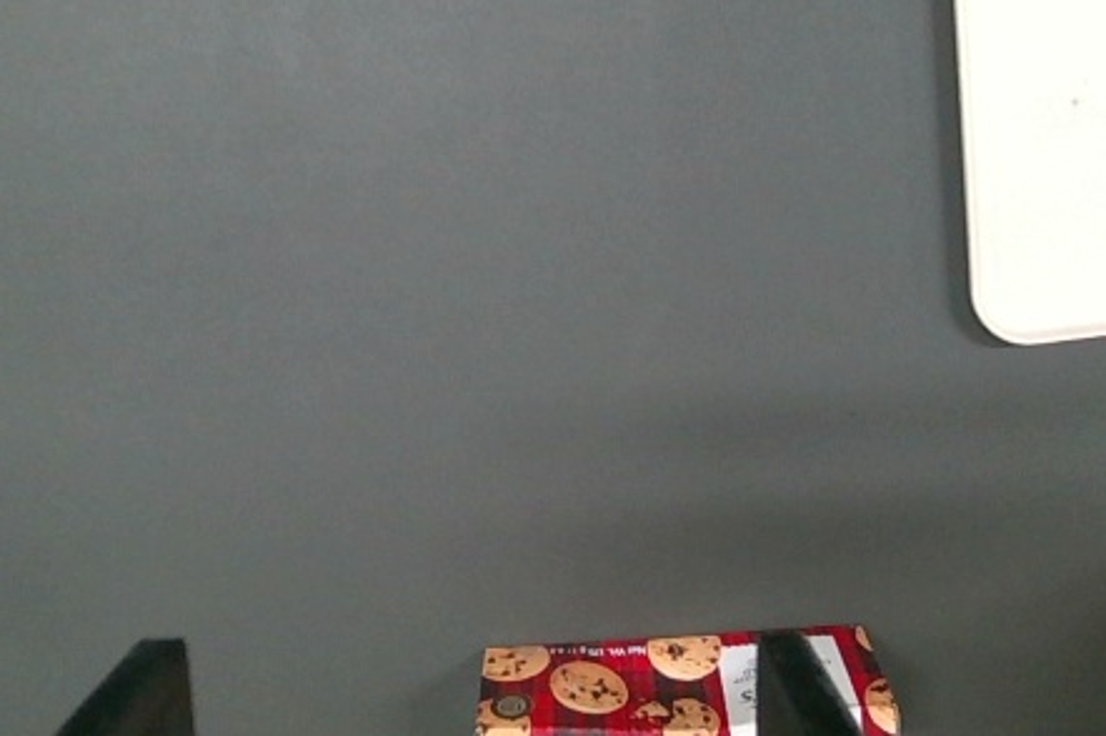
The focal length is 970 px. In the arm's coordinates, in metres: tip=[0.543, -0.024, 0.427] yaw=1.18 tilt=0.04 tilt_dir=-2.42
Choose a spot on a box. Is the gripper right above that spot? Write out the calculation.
Box: pixel (679, 704)
Where the gripper would land: (538, 311)
Error right in the picture: about 0.081 m
Error up in the picture: about -0.226 m
Picture right, in the arm's axes = (cos(yaw), sin(yaw)) = (cos(1.18), sin(1.18)) = (0.381, 0.925)
Picture up, in the arm's axes = (-sin(yaw), cos(yaw)) = (-0.925, 0.381)
Move = error right * picture right + error up * picture up = 0.081 * (0.381, 0.925) + (-0.226) * (-0.925, 0.381) = (0.240, -0.011) m
Goal = tip + move = (0.543, -0.024) + (0.240, -0.011) = (0.783, -0.035) m
Distance to move = sqrt(0.240^2 + (-0.011)^2) = 0.240 m
Lined up (within 0.02 m)? 0.240 >= 0.02, so no
